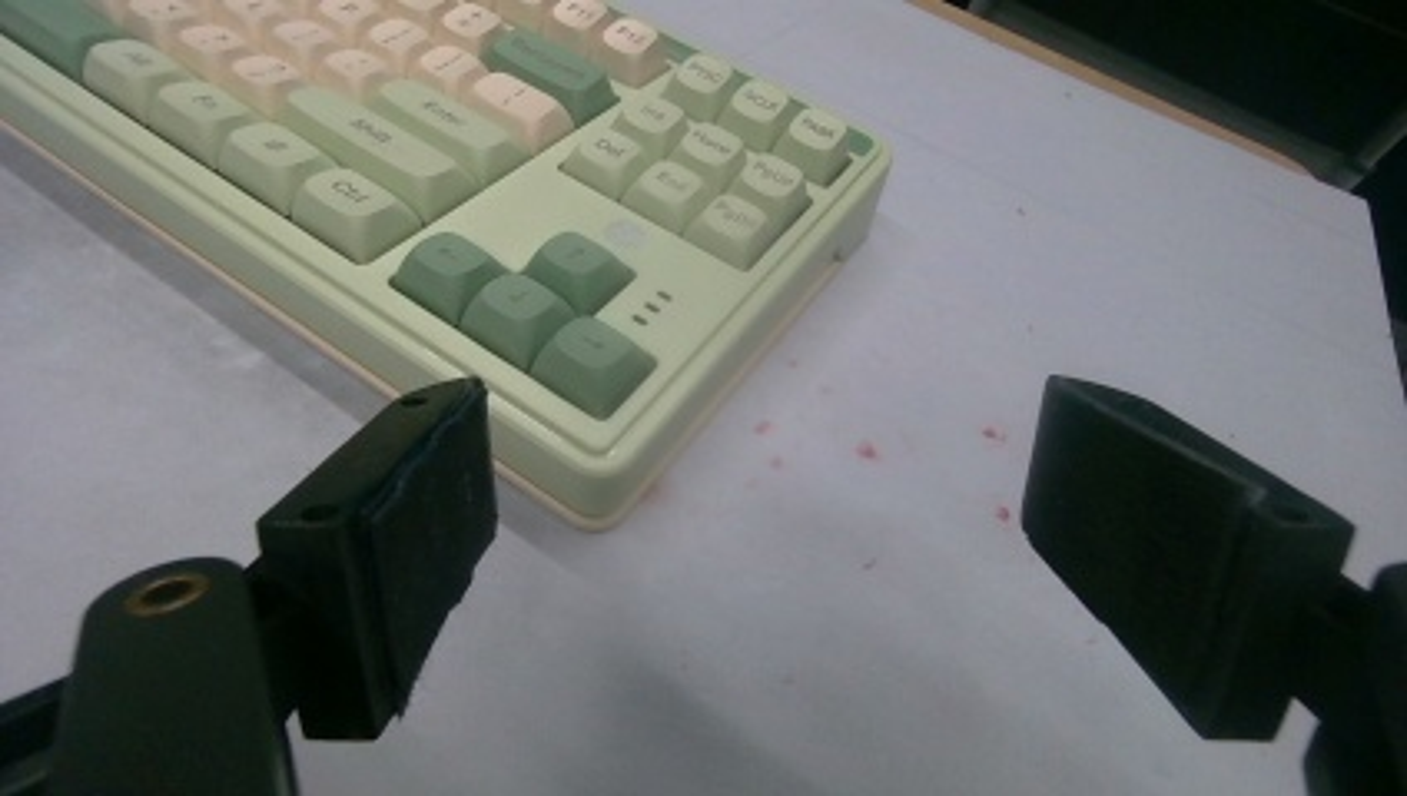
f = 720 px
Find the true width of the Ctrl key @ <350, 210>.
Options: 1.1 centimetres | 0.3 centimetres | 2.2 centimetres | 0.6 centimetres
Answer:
2.2 centimetres
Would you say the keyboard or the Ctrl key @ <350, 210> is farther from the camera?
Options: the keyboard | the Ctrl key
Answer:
the keyboard
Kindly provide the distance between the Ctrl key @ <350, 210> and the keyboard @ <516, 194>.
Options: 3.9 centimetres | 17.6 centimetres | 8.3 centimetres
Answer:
3.9 centimetres
